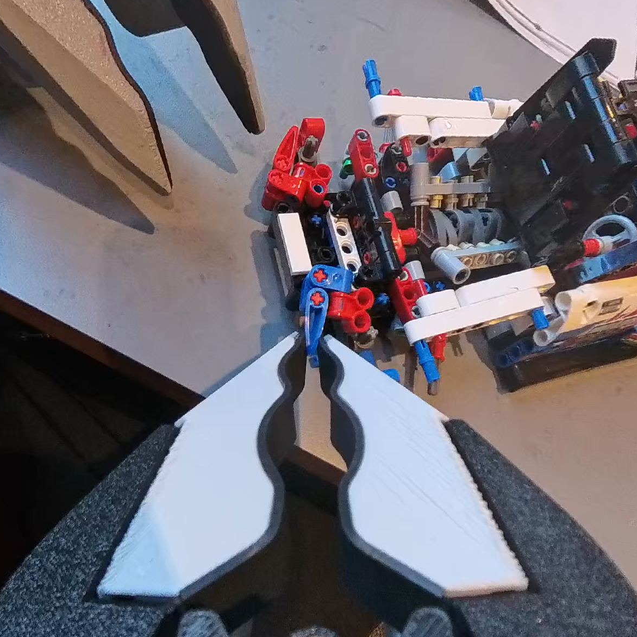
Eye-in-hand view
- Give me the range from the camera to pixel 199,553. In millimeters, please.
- The depth is 63 mm.
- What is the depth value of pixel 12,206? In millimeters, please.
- Around 170 mm.
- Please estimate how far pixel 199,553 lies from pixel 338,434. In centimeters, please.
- I get 5.1 cm.
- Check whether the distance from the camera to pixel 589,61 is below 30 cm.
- Yep
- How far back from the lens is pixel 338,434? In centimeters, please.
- 10.8 cm, roughly.
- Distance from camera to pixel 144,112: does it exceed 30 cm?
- Nope
